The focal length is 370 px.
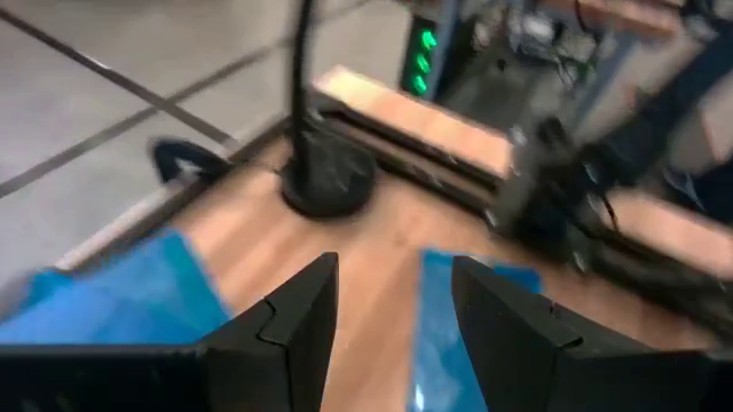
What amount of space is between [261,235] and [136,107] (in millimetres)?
1834

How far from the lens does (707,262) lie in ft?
1.52

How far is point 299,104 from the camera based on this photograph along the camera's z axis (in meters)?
0.39

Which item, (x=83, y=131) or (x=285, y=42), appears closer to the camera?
(x=83, y=131)

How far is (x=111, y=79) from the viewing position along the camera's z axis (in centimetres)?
196.5

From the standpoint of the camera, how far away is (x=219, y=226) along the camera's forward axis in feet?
1.39

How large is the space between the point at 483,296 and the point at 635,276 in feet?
1.45

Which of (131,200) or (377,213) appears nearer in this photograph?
(377,213)

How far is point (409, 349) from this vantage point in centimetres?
35.5

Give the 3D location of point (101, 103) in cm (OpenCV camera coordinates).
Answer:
(-133.5, -52.8, 182.7)

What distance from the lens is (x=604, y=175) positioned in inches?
14.30

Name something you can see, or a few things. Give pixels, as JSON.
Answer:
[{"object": "blue jewel case", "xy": [457, 333]}]

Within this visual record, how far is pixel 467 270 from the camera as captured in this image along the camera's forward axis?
94 mm

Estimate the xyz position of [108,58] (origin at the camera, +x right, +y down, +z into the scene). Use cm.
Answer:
(-148.4, -85.6, 208.3)

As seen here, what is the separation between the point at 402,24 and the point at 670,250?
2.68 m

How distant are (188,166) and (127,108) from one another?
1742mm

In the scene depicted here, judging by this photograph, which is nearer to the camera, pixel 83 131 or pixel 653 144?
pixel 653 144

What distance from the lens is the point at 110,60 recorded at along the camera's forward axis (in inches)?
81.77
